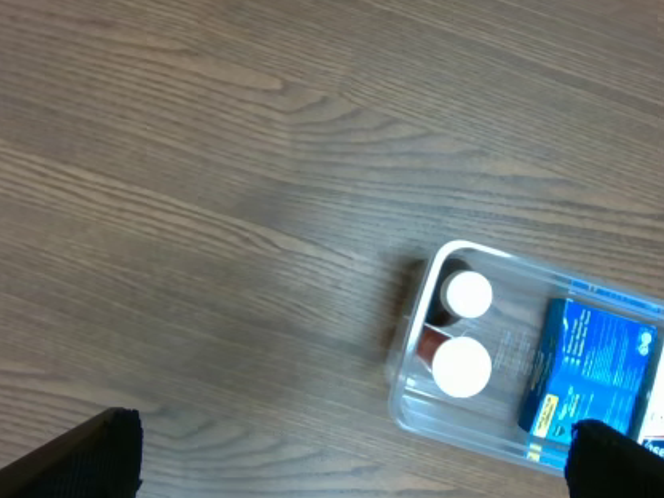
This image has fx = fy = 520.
Depth reading at the spot at (616, 225)? (Unit: centimeters) Format: JSON Answer: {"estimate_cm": 44.9}
What's the depth of the spot at (353, 63) in this frame? (Unit: centimeters) Format: JSON Answer: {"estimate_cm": 44.1}
What distance separates the spot at (503, 245) from the camera? (Unit: centimeters) Format: JSON Answer: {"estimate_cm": 44.2}
i need the depth for the spot at (249, 358)
(Unit: centimeters) Format: JSON Answer: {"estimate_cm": 42.3}
